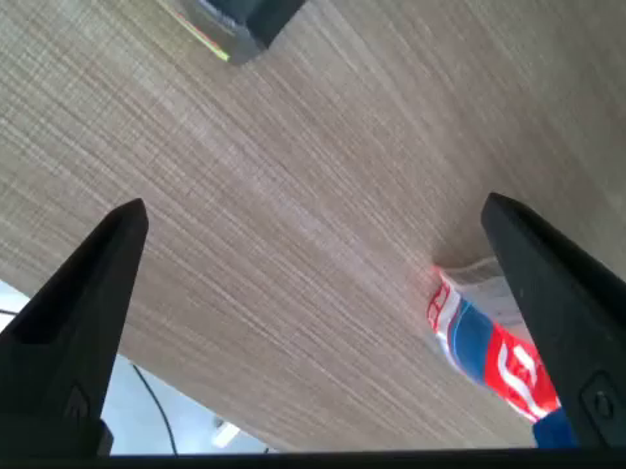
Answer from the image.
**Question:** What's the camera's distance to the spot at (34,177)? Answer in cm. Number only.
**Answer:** 19.5

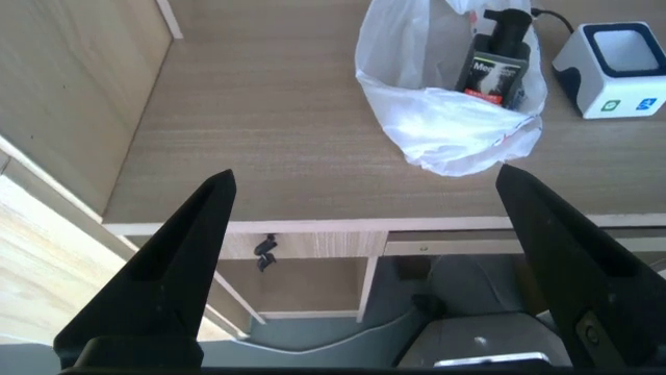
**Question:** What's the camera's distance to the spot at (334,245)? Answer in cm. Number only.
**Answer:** 46.7

